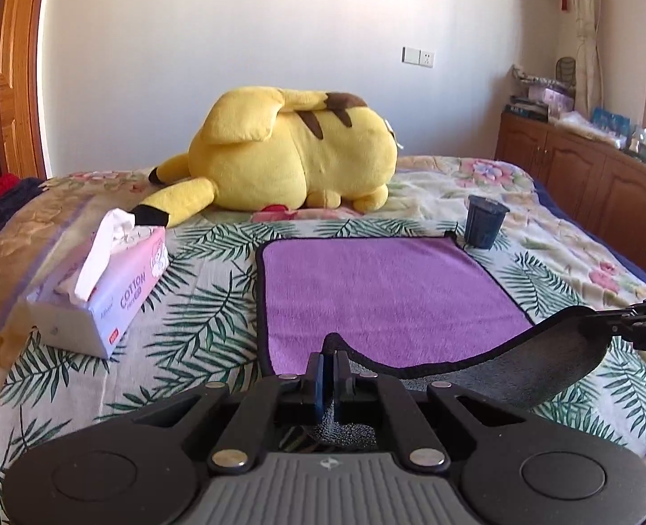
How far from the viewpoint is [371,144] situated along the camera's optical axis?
566 millimetres

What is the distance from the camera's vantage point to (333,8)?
1.212 metres

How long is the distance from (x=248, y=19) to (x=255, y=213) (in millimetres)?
1211

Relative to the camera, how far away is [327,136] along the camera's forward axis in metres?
0.560

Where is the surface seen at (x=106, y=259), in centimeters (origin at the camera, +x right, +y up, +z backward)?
(-18.9, 0.5, -24.7)

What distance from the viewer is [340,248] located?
1.378 ft

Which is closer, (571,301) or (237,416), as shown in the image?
(237,416)

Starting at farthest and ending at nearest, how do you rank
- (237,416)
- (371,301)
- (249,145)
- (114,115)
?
(114,115), (249,145), (371,301), (237,416)

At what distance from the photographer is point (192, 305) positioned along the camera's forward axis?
1.002 feet

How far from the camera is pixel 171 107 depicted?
131.8 centimetres

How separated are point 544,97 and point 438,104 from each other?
0.589 m

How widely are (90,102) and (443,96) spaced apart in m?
1.770

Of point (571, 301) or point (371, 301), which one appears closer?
point (371, 301)

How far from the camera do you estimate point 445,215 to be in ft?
2.052

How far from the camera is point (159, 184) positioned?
659mm

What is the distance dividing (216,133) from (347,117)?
0.777 feet

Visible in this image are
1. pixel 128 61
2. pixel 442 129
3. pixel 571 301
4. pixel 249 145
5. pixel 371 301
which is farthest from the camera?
pixel 442 129

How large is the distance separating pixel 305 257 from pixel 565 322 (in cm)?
28.5

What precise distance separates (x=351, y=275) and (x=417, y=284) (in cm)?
7.4

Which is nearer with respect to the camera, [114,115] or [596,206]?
[596,206]

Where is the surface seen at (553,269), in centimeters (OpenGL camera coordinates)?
(40.4, -0.7, -48.5)

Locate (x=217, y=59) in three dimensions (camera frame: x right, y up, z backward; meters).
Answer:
(-0.478, 0.920, -1.248)

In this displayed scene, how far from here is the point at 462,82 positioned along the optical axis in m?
1.477
